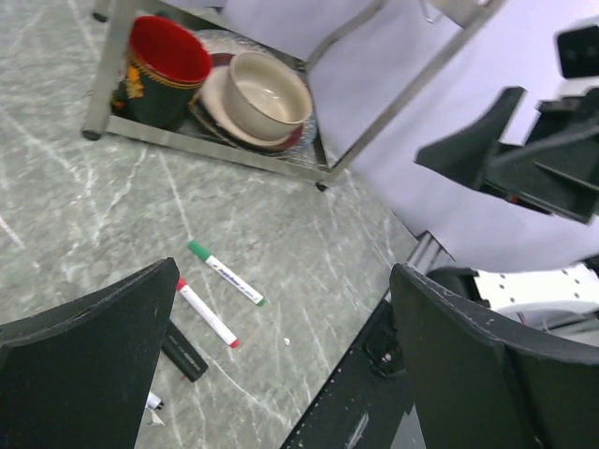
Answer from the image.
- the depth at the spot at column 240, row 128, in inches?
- 22.4 in
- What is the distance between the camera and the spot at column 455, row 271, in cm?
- 51.2 cm
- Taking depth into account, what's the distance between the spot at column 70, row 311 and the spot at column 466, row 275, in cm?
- 51.4 cm
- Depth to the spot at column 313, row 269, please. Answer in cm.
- 56.8 cm
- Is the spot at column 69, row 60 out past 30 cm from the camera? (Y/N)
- Y
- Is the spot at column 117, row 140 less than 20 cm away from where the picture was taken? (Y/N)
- N
